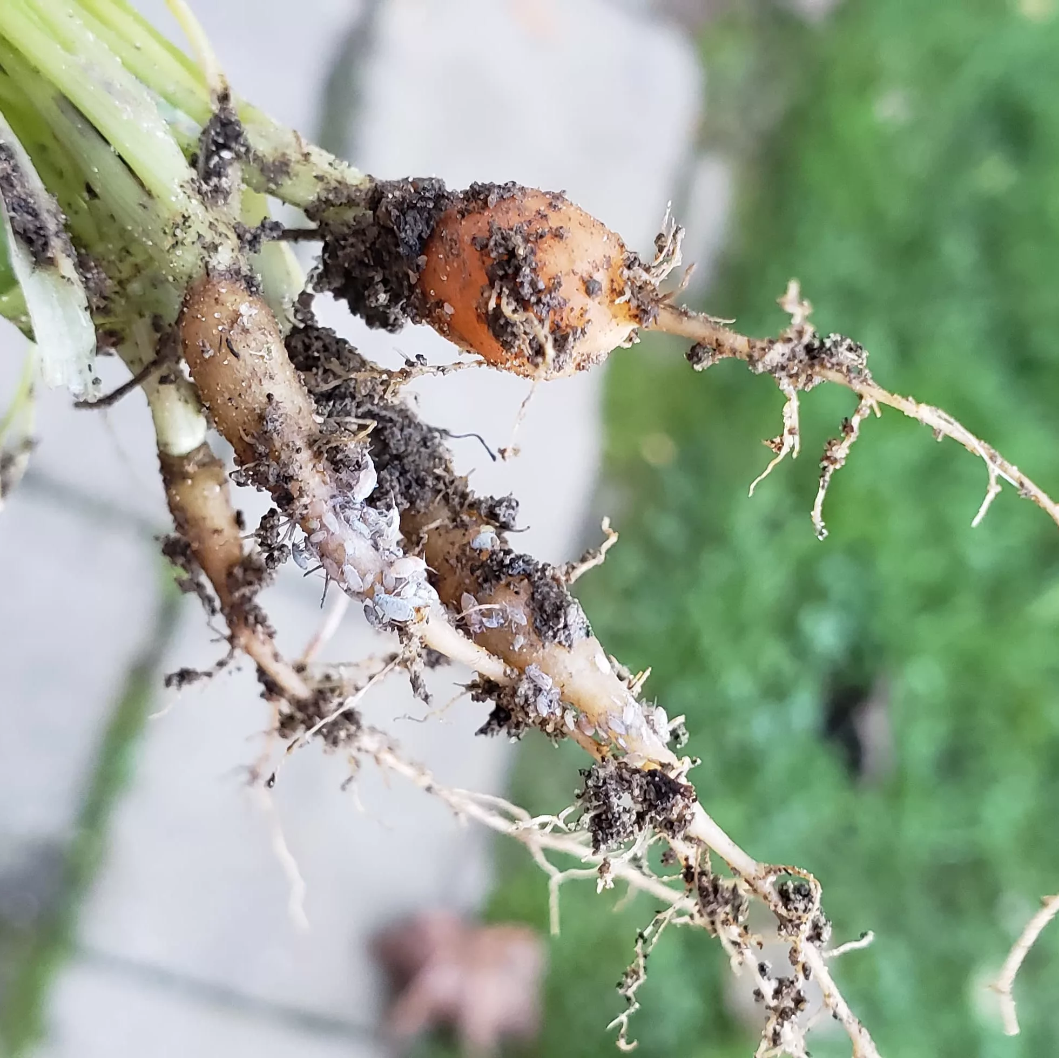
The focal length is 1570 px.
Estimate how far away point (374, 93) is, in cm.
52.3
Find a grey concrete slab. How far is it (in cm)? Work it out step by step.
Pixel: (331, 834)
Edges: (81, 932), (497, 745)
Span in pixels = sqrt((497 - 81)^2 + (932 - 745)^2) = 456 px
Real span: about 15.0 cm
Depth = focal length * real span / span in pixels = 1570 * 15.0 / 456 = 51.6 cm
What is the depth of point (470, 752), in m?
0.570
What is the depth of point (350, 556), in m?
0.301
